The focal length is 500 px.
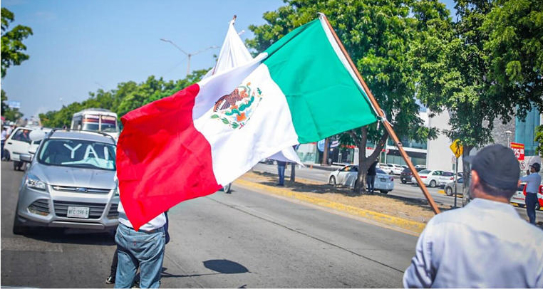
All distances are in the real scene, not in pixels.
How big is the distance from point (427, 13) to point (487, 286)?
684 inches

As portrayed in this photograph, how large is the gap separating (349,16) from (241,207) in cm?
828

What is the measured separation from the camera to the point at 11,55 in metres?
20.1

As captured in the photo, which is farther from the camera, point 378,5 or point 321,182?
point 321,182

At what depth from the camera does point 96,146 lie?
9586 millimetres

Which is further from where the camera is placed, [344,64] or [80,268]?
[80,268]

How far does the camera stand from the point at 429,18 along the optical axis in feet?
61.0

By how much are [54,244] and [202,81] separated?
4808 mm

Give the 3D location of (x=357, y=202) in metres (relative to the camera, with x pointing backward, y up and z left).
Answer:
(-16.73, -1.79, -2.90)

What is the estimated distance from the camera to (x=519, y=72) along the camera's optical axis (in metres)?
11.9

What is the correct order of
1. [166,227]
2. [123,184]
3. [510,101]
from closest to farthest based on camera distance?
[123,184], [166,227], [510,101]

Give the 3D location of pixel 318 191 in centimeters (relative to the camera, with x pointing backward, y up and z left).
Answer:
(-2019, -173, -193)

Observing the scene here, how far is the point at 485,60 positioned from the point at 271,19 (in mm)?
12638

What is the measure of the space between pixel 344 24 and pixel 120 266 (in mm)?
15205

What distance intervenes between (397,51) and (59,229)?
1319cm

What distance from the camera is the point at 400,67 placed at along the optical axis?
17.7 metres

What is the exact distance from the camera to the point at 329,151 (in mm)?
54375

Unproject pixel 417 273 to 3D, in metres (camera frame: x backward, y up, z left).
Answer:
(-2.46, -0.62, -0.73)

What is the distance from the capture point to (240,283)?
6.21m

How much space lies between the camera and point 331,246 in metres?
9.03

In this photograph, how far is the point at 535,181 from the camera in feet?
43.4

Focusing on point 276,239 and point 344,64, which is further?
point 276,239

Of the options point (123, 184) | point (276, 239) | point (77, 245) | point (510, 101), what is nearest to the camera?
point (123, 184)
